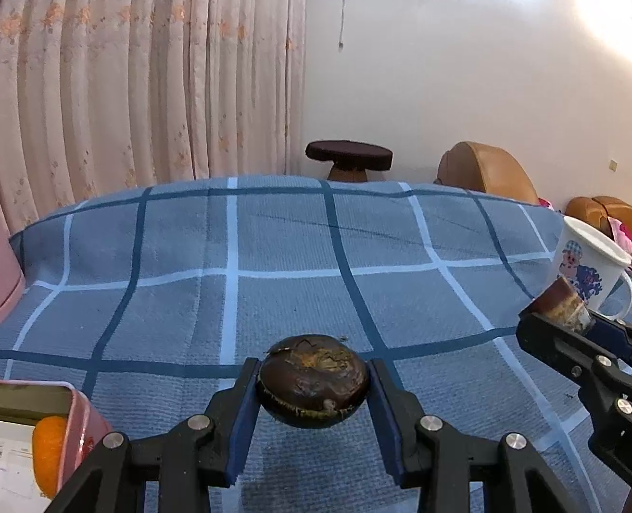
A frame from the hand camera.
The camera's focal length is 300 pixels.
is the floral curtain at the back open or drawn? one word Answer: Drawn
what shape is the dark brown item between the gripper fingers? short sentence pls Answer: It's round and slightly flattened.
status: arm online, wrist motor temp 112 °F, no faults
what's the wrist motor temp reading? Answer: 112 °F
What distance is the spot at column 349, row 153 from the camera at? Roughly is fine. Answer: 190 centimetres
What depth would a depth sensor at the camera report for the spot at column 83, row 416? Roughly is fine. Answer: 9 centimetres
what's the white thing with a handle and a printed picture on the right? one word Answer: Mug
